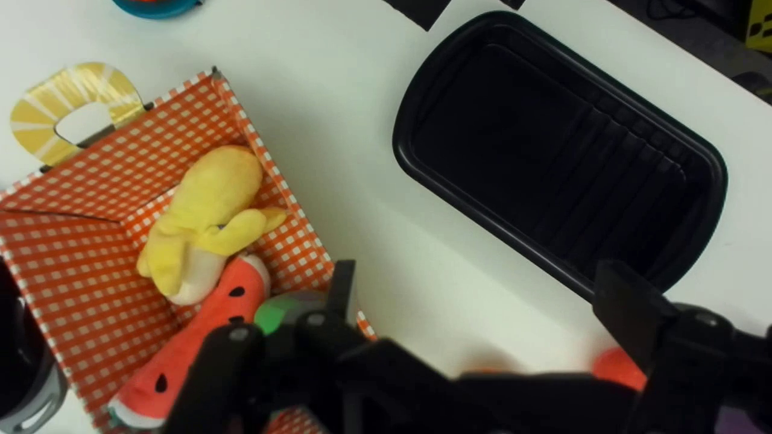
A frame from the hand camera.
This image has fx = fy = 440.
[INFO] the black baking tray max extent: 26 cm
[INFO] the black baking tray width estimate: 15 cm
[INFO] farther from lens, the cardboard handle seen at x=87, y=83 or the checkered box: the checkered box
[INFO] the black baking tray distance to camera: 37 cm
